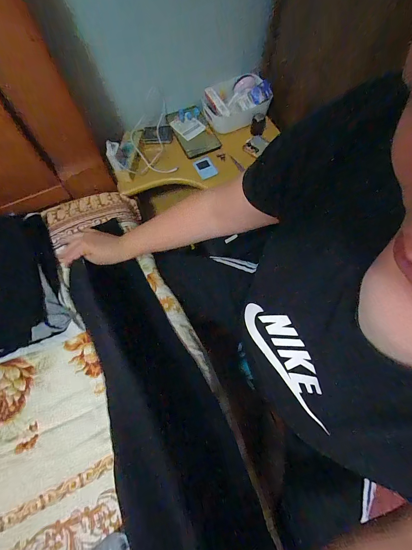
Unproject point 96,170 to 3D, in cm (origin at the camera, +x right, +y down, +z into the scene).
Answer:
(-29.9, -28.5, 70.8)

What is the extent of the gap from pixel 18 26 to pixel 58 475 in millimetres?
839

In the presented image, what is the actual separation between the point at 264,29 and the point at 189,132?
0.372m

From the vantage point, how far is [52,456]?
1.680ft

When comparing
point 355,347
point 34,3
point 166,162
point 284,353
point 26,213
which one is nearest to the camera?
point 355,347

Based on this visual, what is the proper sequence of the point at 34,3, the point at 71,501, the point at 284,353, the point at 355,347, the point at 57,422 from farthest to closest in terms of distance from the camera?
the point at 57,422 > the point at 71,501 > the point at 34,3 > the point at 284,353 > the point at 355,347

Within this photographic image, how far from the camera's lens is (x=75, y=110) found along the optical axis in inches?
27.25

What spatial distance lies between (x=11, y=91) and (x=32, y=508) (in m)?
0.808

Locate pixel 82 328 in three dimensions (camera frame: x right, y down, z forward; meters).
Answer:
(-0.280, 0.122, 0.590)

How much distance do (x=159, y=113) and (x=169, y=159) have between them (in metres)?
0.183

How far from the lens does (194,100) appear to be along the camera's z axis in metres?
0.863

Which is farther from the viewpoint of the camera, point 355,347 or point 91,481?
point 91,481

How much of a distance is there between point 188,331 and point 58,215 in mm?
460

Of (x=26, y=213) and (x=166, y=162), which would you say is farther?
(x=166, y=162)

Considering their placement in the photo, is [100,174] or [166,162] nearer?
[100,174]

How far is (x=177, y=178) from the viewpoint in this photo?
79.4 centimetres

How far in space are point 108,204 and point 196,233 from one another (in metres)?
0.378

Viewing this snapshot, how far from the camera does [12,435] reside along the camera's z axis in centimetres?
53.0

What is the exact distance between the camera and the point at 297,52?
0.740 meters

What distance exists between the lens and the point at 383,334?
0.725 ft

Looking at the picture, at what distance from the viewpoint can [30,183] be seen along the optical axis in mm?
635

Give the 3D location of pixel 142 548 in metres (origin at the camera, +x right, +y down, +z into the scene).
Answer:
(-0.094, 0.408, 0.388)

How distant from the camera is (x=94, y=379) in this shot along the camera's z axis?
21.98 inches
